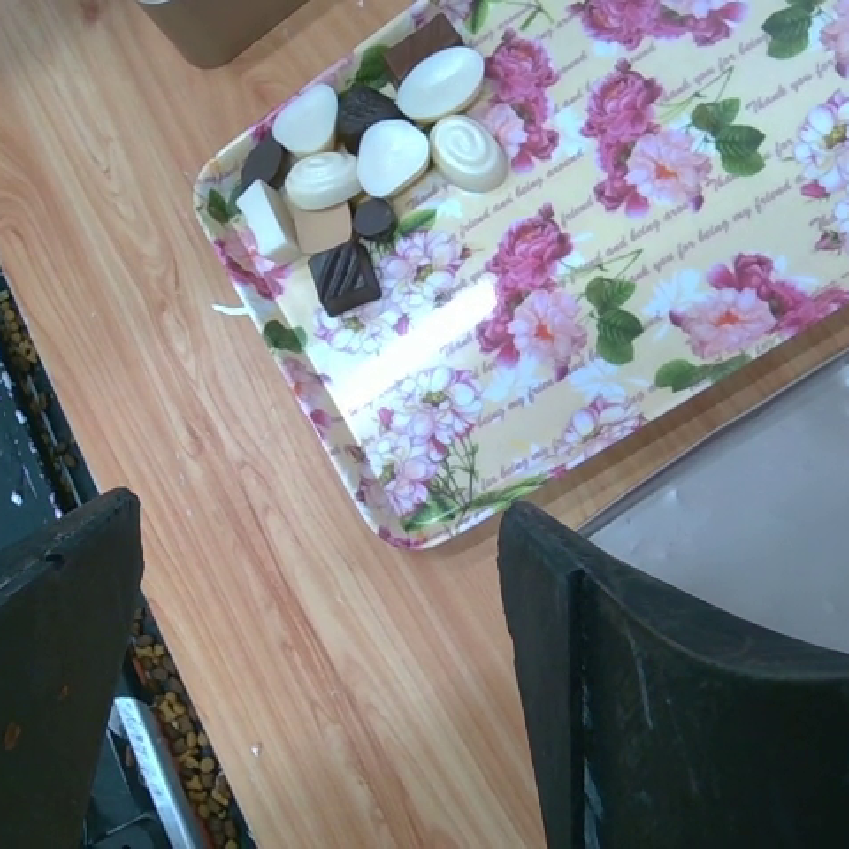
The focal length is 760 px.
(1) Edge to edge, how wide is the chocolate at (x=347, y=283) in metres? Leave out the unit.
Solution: 0.026
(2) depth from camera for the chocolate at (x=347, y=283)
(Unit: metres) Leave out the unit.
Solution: 0.330
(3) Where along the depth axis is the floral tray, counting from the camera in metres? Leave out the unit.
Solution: 0.299
